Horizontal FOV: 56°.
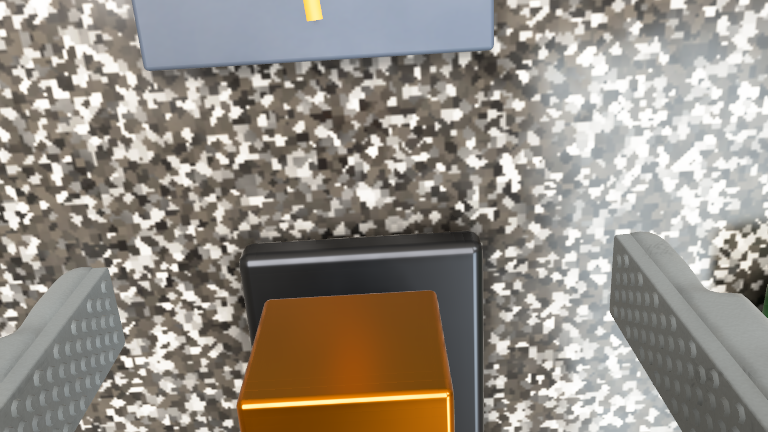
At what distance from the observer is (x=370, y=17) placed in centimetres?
26.1

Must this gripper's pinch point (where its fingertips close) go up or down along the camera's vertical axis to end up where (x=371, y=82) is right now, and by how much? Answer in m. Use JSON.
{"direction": "up", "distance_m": 0.069}

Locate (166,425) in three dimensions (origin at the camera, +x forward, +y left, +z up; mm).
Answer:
(342, 103, -99)

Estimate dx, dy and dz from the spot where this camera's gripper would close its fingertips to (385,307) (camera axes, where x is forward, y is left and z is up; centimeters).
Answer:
(3.7, -0.5, -0.9)

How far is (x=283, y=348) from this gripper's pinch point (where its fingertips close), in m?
0.034

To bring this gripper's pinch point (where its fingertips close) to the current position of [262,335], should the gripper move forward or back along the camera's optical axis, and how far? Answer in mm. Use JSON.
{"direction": "forward", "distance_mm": 27}

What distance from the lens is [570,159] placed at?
295 millimetres

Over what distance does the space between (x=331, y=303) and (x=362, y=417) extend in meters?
0.045

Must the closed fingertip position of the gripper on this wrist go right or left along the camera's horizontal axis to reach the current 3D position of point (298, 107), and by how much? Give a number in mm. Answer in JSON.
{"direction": "left", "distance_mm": 29}

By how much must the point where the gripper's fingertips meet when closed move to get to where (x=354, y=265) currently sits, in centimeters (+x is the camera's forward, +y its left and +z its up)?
(12.9, 0.7, -0.3)

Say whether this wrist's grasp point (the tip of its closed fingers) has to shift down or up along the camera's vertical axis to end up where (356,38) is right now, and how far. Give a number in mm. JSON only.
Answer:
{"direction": "up", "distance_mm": 81}

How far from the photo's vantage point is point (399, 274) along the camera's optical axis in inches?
11.56

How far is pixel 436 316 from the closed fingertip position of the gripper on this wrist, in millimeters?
38

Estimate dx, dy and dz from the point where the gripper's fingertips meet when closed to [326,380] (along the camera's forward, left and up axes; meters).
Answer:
(0.007, 0.009, -0.022)

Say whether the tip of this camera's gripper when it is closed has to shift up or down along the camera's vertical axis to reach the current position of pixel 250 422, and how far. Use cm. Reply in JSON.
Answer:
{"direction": "down", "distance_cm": 3.1}

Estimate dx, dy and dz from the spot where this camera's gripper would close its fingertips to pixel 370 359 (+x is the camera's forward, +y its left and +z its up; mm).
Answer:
(14, -1, -19)

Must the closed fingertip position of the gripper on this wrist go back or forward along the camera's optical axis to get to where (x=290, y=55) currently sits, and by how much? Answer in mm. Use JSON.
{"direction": "forward", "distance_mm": 102}

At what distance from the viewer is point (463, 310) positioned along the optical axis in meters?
0.300

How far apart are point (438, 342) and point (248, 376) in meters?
0.048

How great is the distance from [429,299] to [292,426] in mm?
56
